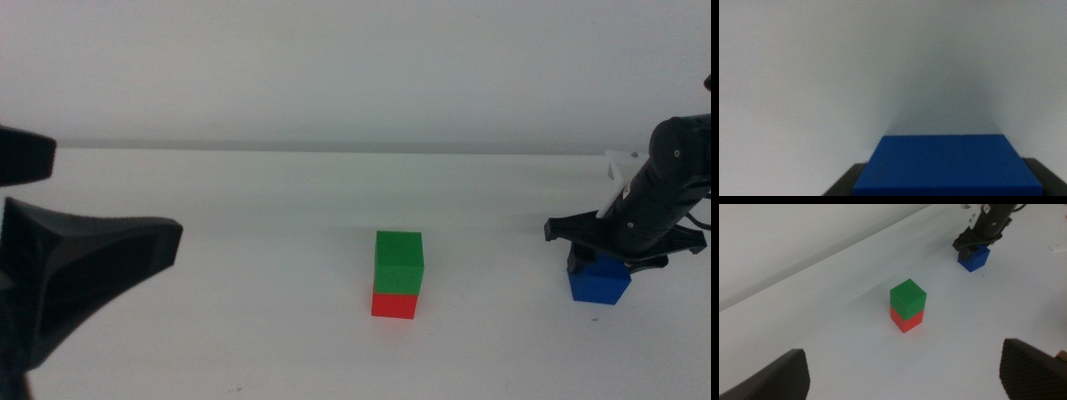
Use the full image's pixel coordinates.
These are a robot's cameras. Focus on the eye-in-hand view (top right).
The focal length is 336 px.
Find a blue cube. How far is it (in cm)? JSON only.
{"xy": [947, 191], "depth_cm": 9.6}
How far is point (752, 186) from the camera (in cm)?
14.3
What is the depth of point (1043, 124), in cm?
13.8
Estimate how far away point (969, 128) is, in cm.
13.7
